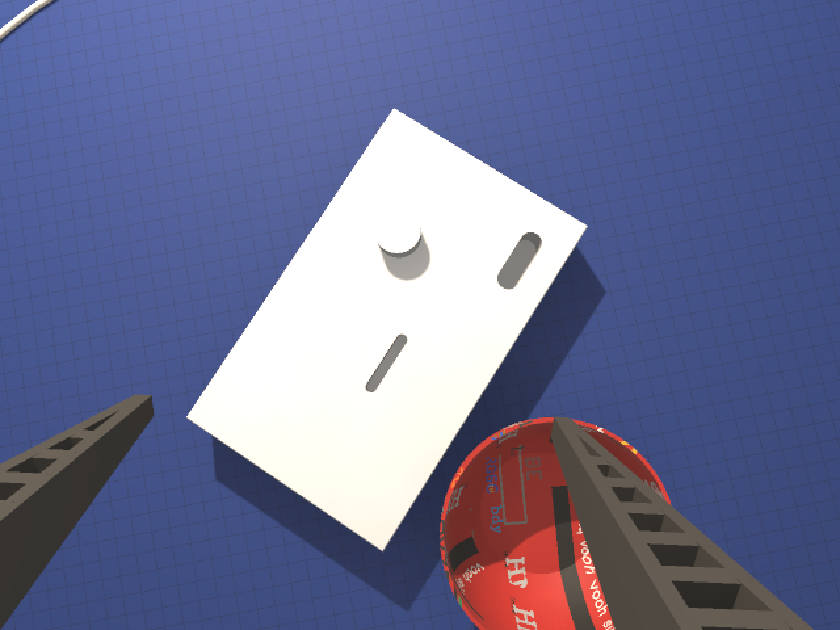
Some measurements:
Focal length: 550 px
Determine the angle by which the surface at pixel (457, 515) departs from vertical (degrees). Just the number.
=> 29
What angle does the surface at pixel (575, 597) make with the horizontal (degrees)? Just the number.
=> 54
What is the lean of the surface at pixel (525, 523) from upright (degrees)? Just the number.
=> 90
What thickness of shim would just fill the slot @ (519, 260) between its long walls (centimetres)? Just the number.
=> 1
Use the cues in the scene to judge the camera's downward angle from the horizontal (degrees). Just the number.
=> 84
